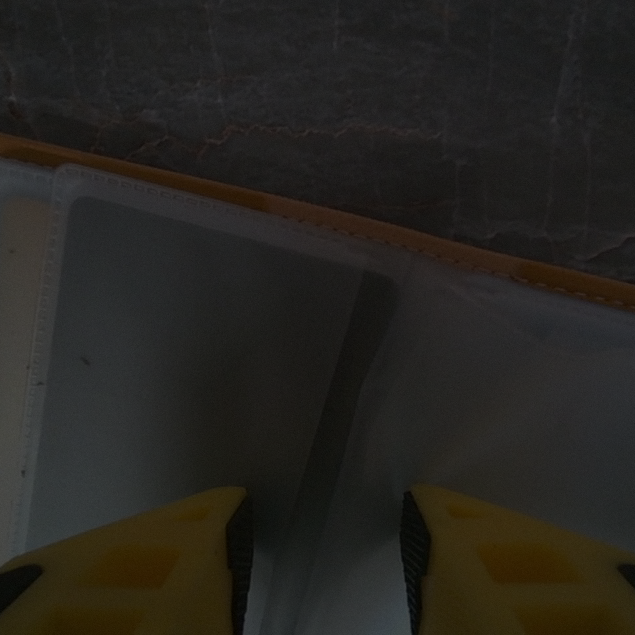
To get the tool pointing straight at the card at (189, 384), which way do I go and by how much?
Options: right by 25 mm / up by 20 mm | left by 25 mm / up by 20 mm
left by 25 mm / up by 20 mm
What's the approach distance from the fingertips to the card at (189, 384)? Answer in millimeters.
10 mm
